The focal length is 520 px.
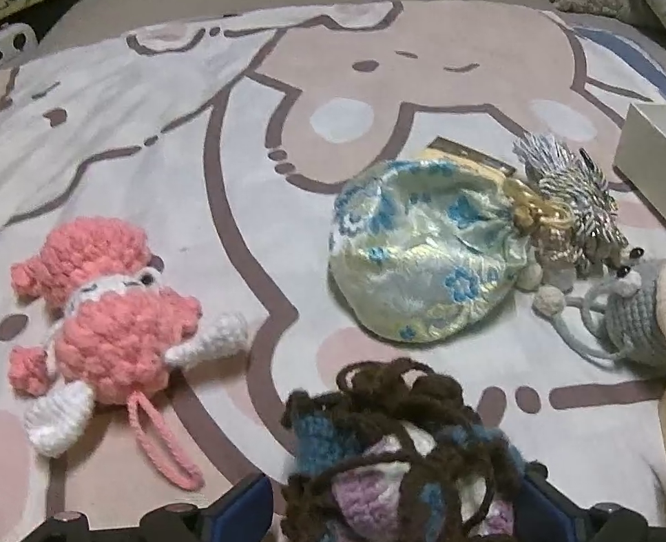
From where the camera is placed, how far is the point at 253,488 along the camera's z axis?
0.401 feet

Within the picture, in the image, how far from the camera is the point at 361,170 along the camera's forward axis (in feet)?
1.03

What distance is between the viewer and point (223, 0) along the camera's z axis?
629 millimetres

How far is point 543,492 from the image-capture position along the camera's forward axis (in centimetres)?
11.2

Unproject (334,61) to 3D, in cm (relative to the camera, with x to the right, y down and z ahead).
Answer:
(-0.3, -18.7, 43.3)

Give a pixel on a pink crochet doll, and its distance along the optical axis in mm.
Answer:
(107,316), 186 mm

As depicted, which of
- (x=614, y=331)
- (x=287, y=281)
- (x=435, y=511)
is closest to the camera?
(x=435, y=511)

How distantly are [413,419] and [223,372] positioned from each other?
0.347 ft

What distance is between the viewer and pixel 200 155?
0.34 m

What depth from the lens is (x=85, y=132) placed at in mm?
383

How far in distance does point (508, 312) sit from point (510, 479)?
12.5 centimetres

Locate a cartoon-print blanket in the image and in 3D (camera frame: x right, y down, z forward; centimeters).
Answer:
(155, 136), at (-13.4, -10.4, 36.3)

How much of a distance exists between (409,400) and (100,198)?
0.27 metres

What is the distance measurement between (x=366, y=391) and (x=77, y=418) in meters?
0.12

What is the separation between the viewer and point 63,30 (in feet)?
2.19

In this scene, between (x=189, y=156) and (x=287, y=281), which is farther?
(x=189, y=156)

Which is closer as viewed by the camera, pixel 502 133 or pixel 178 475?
pixel 178 475

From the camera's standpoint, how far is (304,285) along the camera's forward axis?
25.0 cm

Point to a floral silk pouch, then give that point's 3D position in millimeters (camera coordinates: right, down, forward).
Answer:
(423,267), at (39, -2, 220)

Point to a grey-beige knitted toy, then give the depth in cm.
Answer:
(658, 309), 18.6 cm

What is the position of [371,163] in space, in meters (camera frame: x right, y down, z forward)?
(0.023, -0.068, 0.320)
